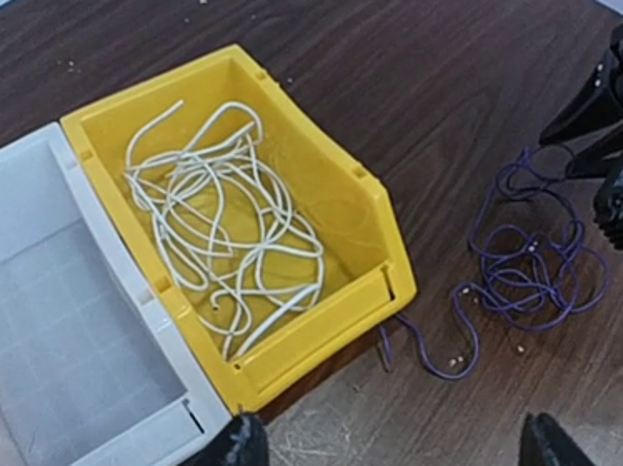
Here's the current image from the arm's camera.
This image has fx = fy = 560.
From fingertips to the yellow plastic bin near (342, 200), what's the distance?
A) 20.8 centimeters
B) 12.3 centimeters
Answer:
A
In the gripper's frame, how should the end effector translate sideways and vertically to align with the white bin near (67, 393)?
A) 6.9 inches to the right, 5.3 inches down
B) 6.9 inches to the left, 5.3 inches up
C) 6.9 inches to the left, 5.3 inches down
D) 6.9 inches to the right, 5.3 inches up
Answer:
C
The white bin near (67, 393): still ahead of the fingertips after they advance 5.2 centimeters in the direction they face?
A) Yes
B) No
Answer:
A
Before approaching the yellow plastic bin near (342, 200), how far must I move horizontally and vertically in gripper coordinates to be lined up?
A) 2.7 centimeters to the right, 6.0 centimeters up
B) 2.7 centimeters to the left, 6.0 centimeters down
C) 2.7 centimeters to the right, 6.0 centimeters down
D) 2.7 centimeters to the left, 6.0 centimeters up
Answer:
B
